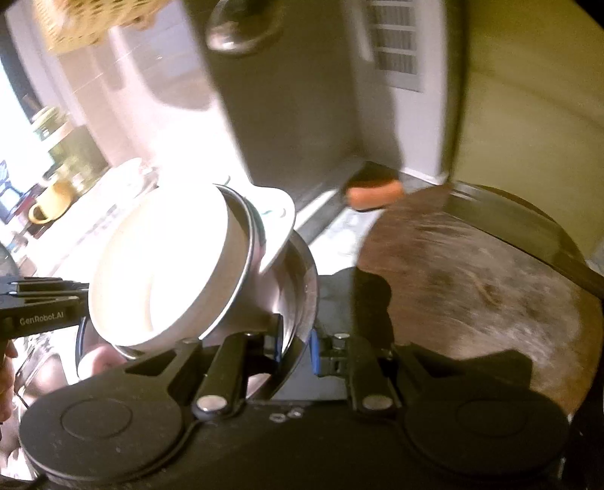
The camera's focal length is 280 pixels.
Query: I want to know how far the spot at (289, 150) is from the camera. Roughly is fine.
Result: roughly 14 inches
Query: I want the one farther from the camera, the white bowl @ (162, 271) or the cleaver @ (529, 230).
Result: the cleaver
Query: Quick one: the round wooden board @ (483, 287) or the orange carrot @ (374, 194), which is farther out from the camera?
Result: the orange carrot
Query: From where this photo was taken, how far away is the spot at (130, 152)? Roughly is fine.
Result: roughly 23 inches
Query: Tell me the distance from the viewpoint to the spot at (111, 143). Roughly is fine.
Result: roughly 21 inches
